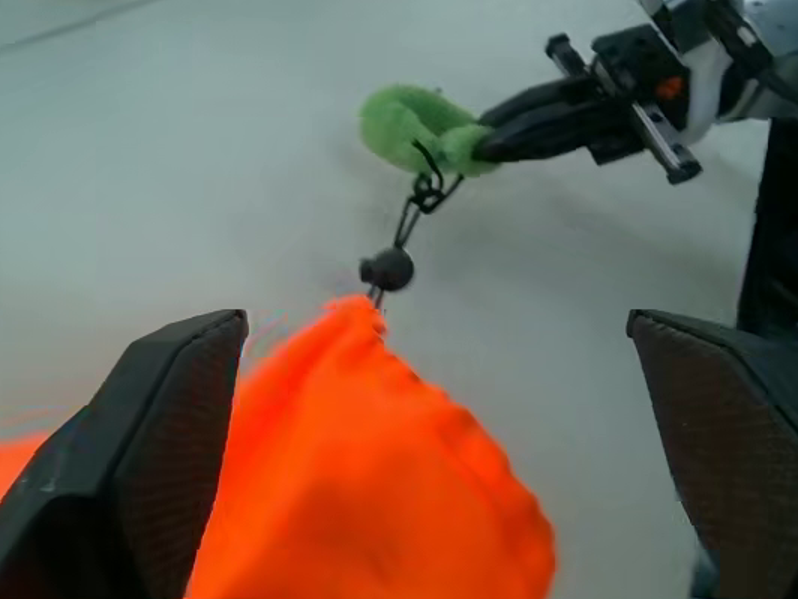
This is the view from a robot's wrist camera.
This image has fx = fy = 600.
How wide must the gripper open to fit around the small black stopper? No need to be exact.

2 centimetres.

